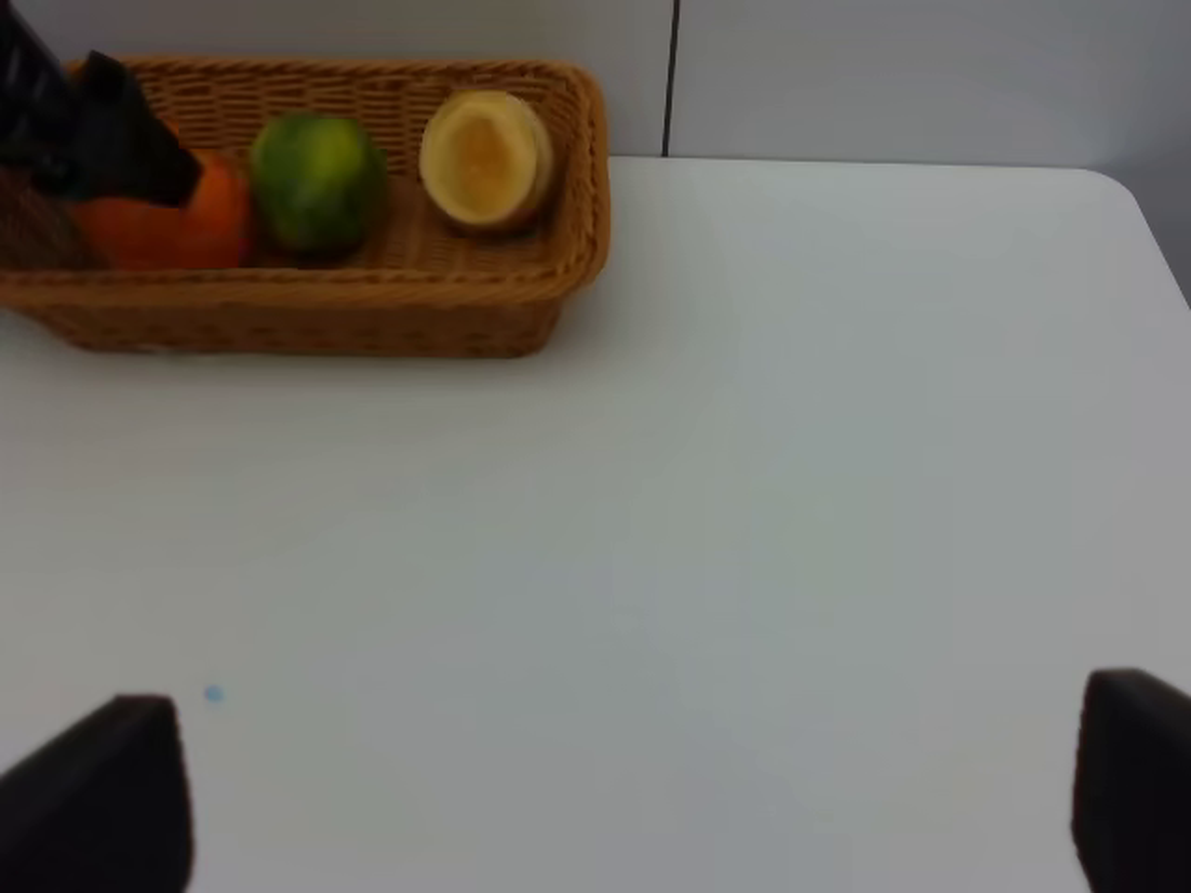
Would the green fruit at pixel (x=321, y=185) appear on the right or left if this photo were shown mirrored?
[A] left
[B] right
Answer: B
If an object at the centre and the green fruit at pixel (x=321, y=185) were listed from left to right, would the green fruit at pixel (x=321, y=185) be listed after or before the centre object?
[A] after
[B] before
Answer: B
